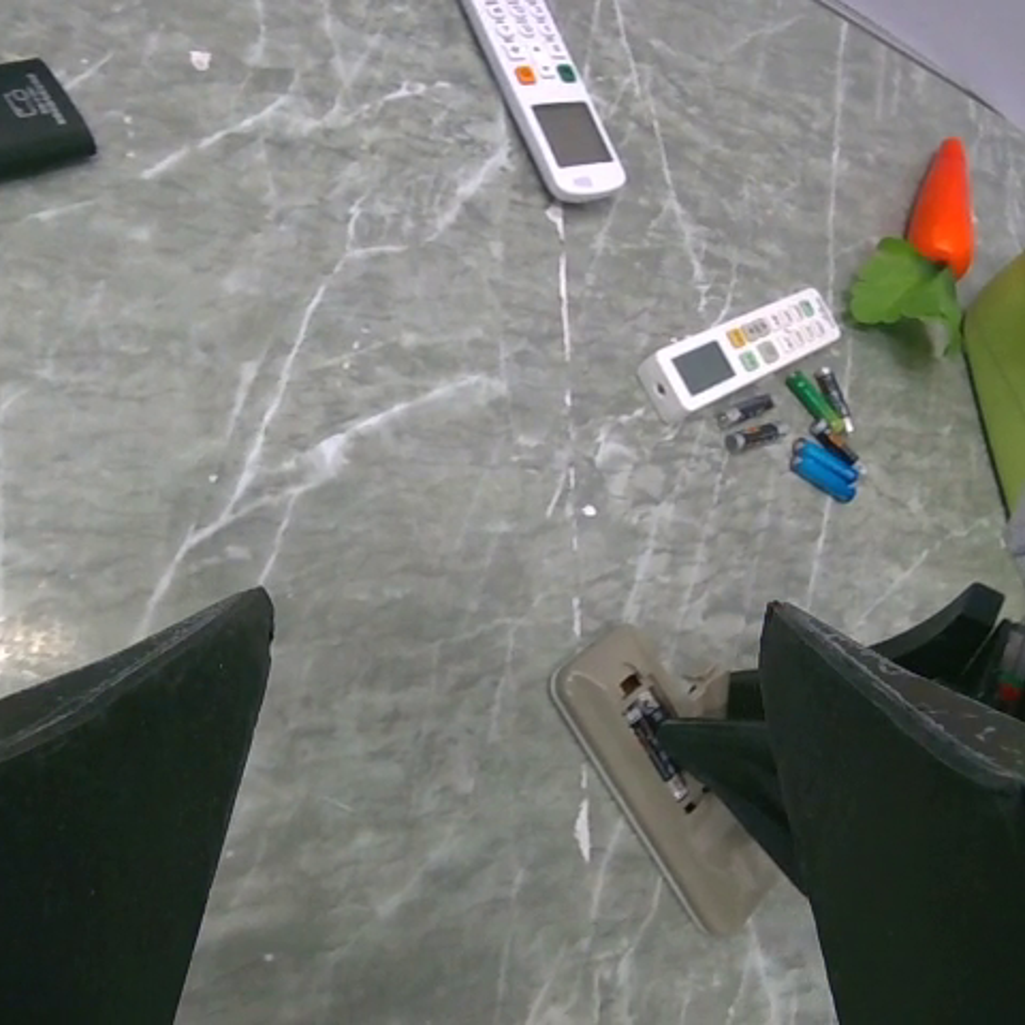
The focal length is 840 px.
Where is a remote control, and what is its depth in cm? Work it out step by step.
Pixel: (705, 368)
Opposite edges: (724, 323), (754, 382)
Span in pixels = sqrt((754 - 724)^2 + (382 - 323)^2) = 66 px
Actual span ≈ 3.5 cm
Distance = focal length * actual span / span in pixels = 840 * 3.5 / 66 = 44.5 cm
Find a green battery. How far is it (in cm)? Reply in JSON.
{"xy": [799, 383], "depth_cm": 48.3}
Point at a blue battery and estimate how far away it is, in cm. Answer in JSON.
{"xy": [814, 470], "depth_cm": 46.6}
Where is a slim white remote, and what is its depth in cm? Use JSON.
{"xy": [534, 69], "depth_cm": 42.7}
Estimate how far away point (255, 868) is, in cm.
27.6
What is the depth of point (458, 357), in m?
0.377
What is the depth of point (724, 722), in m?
0.295
